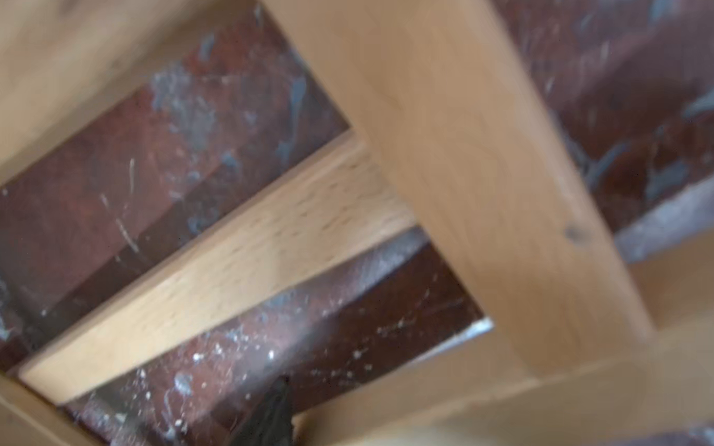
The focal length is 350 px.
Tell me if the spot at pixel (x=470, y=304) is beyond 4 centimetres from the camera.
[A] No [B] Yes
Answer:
[B] Yes
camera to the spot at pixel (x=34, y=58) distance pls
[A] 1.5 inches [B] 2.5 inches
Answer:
[B] 2.5 inches
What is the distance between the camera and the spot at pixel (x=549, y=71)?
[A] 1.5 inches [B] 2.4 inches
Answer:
[B] 2.4 inches
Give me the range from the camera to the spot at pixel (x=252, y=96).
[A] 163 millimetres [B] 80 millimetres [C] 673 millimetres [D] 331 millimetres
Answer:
[B] 80 millimetres
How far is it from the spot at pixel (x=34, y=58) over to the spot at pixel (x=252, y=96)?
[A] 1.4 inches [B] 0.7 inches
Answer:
[A] 1.4 inches
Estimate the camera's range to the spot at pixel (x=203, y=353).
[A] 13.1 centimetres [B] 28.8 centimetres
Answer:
[A] 13.1 centimetres
